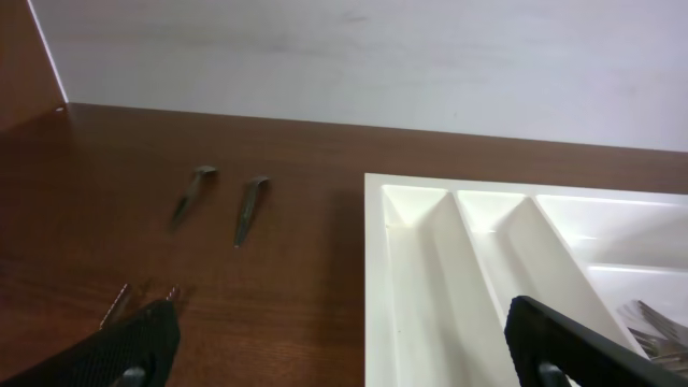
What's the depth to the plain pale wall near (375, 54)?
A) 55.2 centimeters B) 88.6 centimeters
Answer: A)
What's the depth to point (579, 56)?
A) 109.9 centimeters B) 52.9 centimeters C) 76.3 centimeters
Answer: B)
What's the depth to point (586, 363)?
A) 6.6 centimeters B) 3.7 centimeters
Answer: A)
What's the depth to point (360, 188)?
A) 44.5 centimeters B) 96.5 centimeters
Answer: A)
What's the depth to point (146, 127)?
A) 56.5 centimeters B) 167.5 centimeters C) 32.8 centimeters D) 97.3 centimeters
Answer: A)
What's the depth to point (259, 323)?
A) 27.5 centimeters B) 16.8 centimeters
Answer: A)
